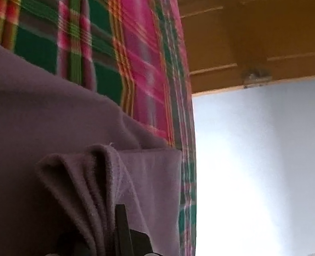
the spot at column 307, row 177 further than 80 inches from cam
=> no
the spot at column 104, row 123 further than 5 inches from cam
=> yes
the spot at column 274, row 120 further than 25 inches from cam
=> yes
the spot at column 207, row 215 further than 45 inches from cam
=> yes
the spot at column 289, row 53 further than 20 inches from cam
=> yes
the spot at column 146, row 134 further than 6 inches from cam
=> yes
